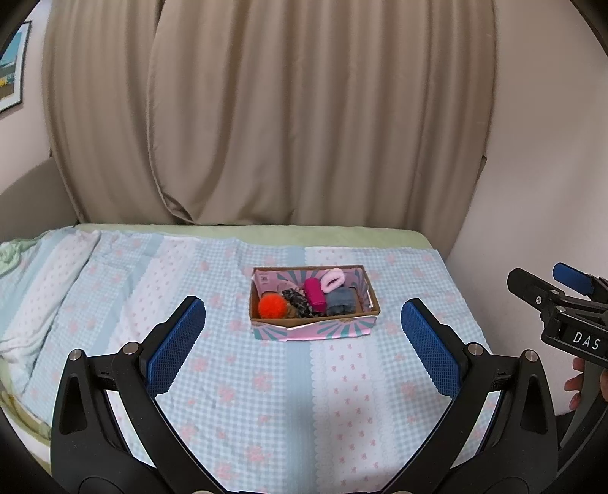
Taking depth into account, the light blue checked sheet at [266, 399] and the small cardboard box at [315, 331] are 204mm apart.
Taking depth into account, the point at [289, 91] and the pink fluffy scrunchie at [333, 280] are 637mm apart.
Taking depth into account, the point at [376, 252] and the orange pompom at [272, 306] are 456mm apart.
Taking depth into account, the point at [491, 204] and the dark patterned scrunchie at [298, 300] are 811mm apart.
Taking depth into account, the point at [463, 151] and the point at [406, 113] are 285mm apart.
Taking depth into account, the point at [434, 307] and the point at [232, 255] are 683mm apart.
